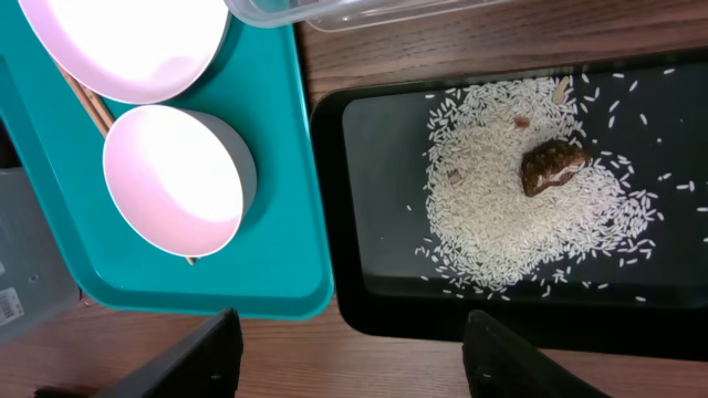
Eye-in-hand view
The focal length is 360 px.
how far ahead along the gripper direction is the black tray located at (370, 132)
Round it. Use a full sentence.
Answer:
Looking down the gripper's axis, the fingertips are behind the black tray located at (370, 132) by 19 centimeters.
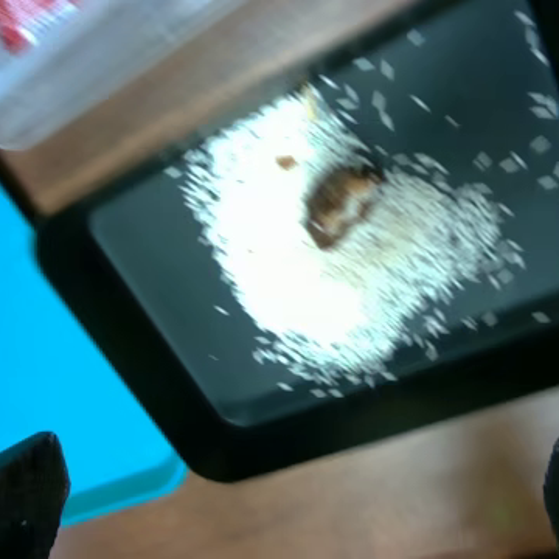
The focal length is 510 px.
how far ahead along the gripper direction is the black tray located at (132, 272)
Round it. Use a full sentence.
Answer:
Looking down the gripper's axis, the fingertips are behind the black tray located at (132, 272) by 20 centimeters.
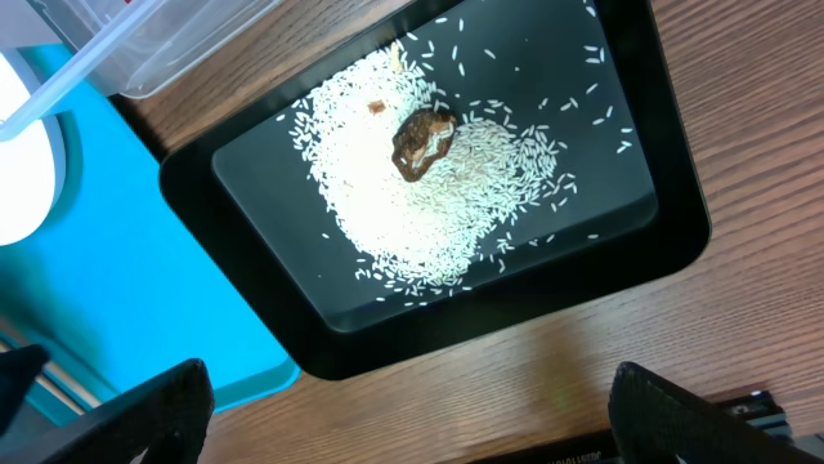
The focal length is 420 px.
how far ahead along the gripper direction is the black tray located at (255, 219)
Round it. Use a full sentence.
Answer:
Looking down the gripper's axis, the fingertips are behind the black tray located at (255, 219) by 20 centimeters.
